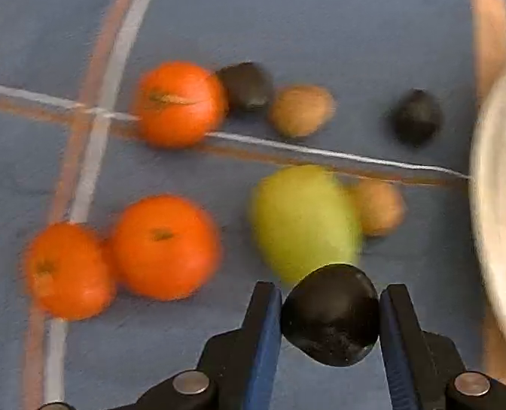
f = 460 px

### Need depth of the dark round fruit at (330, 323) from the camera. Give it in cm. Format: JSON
{"result_cm": 11.6}

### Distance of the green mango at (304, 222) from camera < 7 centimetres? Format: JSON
{"result": false}

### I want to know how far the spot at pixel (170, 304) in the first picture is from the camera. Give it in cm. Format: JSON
{"result_cm": 18.5}

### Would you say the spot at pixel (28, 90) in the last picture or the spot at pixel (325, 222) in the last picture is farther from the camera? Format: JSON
{"result": "spot at pixel (28, 90) in the last picture"}

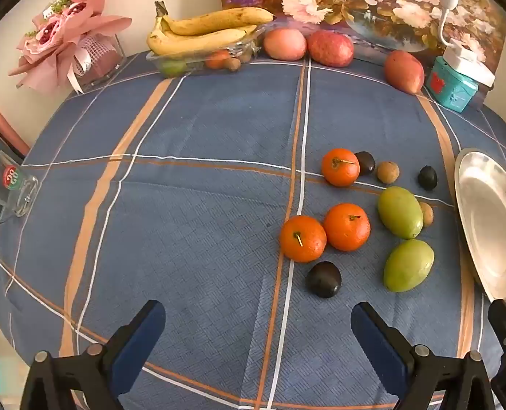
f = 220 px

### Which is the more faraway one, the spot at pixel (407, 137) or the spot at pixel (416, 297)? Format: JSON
{"result": "spot at pixel (407, 137)"}

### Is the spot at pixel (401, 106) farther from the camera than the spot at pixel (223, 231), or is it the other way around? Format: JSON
{"result": "spot at pixel (401, 106)"}

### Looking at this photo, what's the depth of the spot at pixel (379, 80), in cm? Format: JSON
{"result_cm": 29.4}

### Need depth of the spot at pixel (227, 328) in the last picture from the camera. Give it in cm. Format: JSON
{"result_cm": 15.6}

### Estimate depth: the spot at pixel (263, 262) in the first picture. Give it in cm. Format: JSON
{"result_cm": 19.6}

